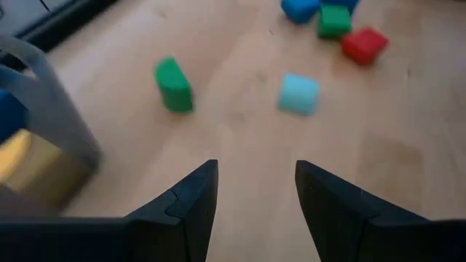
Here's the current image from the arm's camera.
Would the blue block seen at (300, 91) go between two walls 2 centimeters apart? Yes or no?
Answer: No
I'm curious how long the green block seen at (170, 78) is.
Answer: Roughly 4.5 centimeters
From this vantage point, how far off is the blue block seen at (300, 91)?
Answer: Roughly 19.8 centimeters
